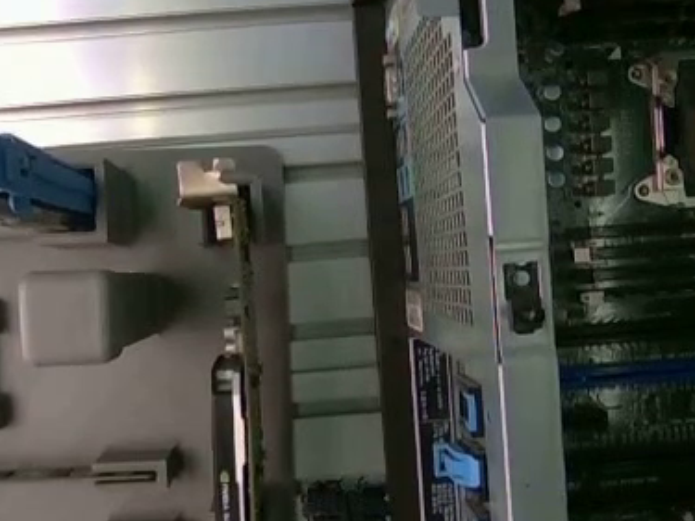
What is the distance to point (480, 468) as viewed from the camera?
0.735ft

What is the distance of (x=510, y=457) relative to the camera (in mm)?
203

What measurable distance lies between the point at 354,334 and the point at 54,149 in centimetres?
17.7

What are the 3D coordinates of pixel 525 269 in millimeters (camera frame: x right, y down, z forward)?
(49, 3, 205)

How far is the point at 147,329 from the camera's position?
0.323 meters

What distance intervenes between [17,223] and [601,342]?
0.871 ft

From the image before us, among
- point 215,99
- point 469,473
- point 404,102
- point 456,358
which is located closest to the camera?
point 469,473

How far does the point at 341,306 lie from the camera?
0.370 m

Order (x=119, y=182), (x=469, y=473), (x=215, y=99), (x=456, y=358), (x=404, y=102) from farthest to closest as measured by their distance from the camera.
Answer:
(x=215, y=99) → (x=119, y=182) → (x=404, y=102) → (x=456, y=358) → (x=469, y=473)

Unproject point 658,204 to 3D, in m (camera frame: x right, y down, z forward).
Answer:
(0.149, -0.026, 0.360)

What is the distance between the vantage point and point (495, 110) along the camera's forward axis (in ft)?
0.678

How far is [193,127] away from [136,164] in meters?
0.034

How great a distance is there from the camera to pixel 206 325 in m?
0.360

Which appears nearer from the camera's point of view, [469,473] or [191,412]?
[469,473]

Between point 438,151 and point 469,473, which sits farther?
point 438,151

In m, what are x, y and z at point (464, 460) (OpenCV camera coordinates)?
(0.037, 0.064, 0.234)

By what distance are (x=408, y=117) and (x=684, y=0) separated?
0.155 meters

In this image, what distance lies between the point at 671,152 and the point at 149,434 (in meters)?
0.289

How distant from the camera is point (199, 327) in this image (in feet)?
1.180

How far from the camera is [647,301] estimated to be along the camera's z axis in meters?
0.358

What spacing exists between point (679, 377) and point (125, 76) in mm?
308

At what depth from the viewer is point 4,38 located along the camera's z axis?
36.0 cm

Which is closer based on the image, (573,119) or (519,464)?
(519,464)
